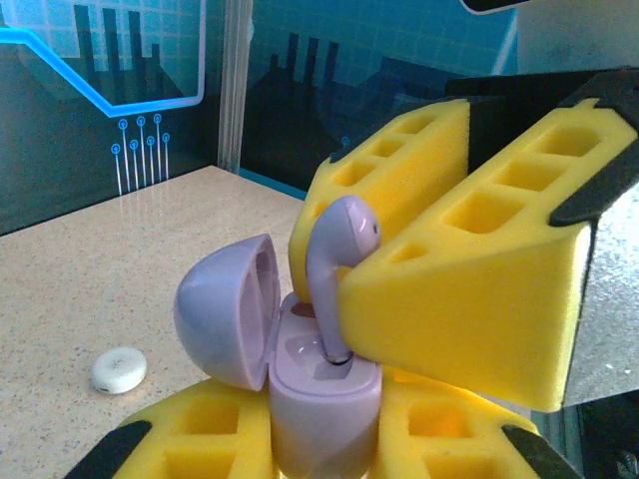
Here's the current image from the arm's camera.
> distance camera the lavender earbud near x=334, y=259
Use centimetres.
Roughly 7.0 cm.
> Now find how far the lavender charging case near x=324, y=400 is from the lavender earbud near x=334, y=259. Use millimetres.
That's roughly 23 mm.
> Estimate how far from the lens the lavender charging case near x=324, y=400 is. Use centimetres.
Approximately 5.9 cm.
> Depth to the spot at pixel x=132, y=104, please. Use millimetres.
It's roughly 653 mm from the lens.
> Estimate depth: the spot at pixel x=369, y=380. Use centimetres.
6.3 cm from the camera.
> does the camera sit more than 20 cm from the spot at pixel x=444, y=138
Nope.
